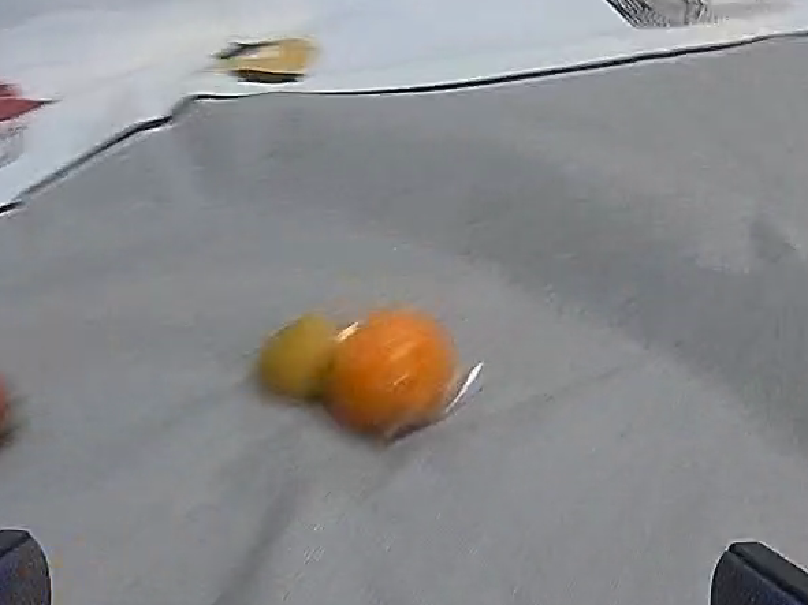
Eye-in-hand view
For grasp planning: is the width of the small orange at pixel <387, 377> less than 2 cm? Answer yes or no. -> No
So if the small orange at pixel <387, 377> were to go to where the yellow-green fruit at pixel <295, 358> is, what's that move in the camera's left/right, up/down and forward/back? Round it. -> 3 cm to the left, then 0 cm up, then 2 cm forward
